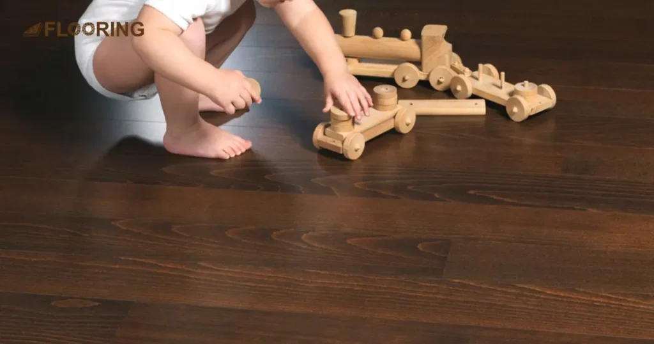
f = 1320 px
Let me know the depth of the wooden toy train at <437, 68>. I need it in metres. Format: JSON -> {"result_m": 1.850}
